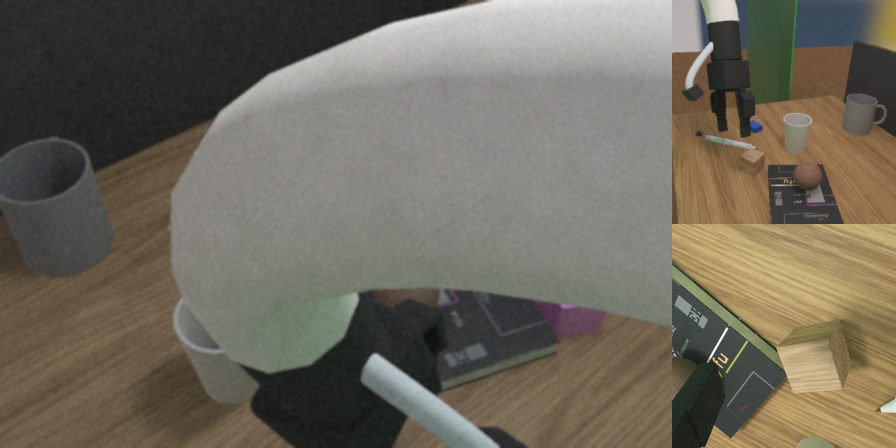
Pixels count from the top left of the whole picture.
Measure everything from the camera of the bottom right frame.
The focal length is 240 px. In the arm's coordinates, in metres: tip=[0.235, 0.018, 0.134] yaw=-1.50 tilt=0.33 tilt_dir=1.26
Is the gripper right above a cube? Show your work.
Cube: pixel (815, 357)
Spot straight below the gripper: (850, 311)
Error right in the picture ≈ -0.017 m
Error up in the picture ≈ -0.022 m
Picture right, in the arm's axes = (cos(yaw), sin(yaw)) = (cos(-1.50), sin(-1.50)) = (0.071, -0.997)
Picture up, in the arm's axes = (-sin(yaw), cos(yaw)) = (0.997, 0.071)
Move = error right × picture right + error up × picture up = -0.017 × (0.071, -0.997) + (-0.022) × (0.997, 0.071) = (-0.023, 0.015) m
Target = tip + move = (0.235, 0.018) + (-0.023, 0.015) = (0.212, 0.033) m
Length of the move = √((-0.023)² + 0.015²) = 0.027 m
Lined up (within 0.02 m)? 0.027 ≥ 0.02, so no
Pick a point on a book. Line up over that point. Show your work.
Book: pixel (690, 330)
Spot straight below the gripper: (850, 311)
Error right in the picture ≈ -0.149 m
Error up in the picture ≈ -0.024 m
Picture right, in the arm's axes = (cos(yaw), sin(yaw)) = (cos(-1.50), sin(-1.50)) = (0.071, -0.997)
Picture up, in the arm's axes = (-sin(yaw), cos(yaw)) = (0.997, 0.071)
Move = error right × picture right + error up × picture up = -0.149 × (0.071, -0.997) + (-0.024) × (0.997, 0.071) = (-0.035, 0.147) m
Target = tip + move = (0.235, 0.018) + (-0.035, 0.147) = (0.200, 0.165) m
Length of the move = √((-0.035)² + 0.147²) = 0.151 m
Lined up to begin with (within 0.02 m)? 0.151 ≥ 0.02, so no
